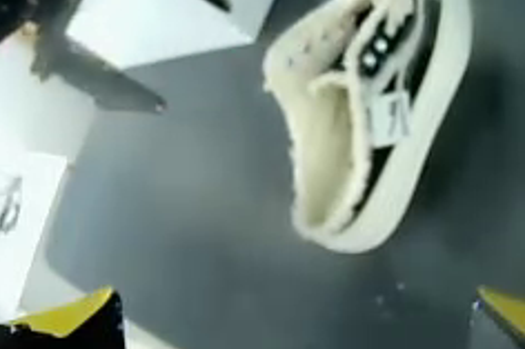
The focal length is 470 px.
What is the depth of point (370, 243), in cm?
32.2
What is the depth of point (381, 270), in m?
0.32
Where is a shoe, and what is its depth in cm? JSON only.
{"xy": [365, 74], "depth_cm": 30.4}
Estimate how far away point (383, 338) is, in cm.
29.7
